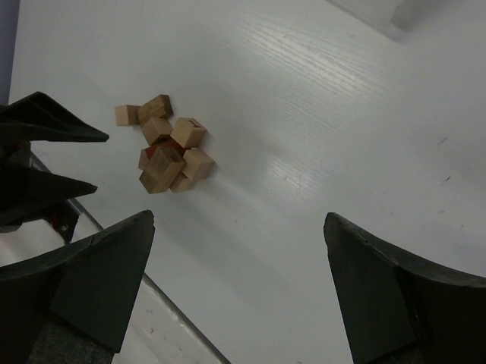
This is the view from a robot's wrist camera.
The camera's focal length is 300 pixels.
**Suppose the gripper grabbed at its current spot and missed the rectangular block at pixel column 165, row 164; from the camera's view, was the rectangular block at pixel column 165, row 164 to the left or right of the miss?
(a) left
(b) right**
a

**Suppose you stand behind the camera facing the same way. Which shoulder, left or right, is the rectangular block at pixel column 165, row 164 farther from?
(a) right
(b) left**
a

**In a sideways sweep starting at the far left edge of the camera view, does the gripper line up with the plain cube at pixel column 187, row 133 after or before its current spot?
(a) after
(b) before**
b

